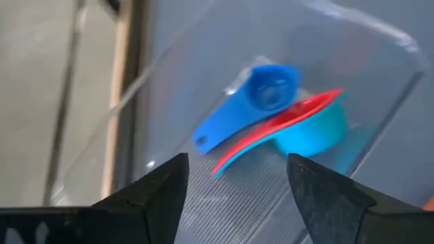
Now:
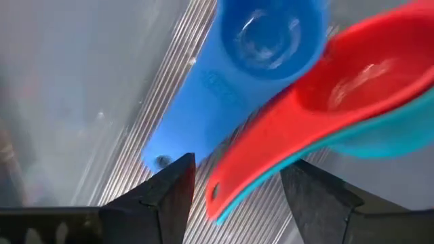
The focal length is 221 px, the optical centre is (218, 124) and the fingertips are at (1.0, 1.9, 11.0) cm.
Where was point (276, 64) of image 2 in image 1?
[272, 106]
